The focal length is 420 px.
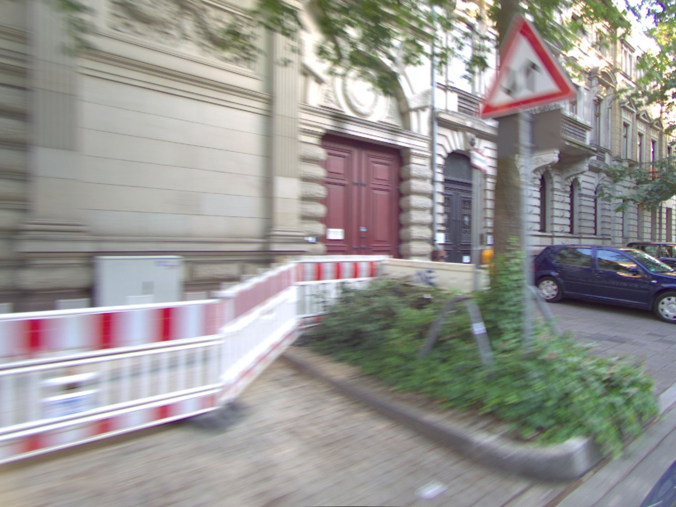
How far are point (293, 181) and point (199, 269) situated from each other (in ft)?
8.35

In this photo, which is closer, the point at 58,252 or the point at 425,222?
the point at 58,252

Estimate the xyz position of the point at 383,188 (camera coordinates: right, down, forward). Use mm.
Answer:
(1198, -1630, 10882)

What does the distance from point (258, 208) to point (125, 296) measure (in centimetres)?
292

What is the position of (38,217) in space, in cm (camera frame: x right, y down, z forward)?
(-422, -50, 610)

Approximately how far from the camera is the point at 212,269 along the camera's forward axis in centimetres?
770

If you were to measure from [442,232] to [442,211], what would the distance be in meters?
0.57

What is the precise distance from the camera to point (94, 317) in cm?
649

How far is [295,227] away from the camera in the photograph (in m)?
8.66

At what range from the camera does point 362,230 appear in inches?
413

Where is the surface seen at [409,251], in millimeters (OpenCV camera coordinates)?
(1890, -58, 11047)

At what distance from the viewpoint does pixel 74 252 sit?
20.7ft

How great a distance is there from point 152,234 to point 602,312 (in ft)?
29.4

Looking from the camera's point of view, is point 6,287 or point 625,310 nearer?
point 6,287

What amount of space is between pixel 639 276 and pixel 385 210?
19.1ft

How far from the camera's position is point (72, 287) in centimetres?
635

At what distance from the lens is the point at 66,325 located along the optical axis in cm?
617

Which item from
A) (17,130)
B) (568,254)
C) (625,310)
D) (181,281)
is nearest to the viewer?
(17,130)

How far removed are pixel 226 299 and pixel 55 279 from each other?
3.97 meters

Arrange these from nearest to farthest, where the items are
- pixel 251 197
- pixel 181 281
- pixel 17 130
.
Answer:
pixel 17 130 → pixel 181 281 → pixel 251 197

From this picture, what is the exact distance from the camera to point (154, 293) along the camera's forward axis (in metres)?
6.70

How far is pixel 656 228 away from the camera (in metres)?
23.9

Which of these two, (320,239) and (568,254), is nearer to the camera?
(320,239)
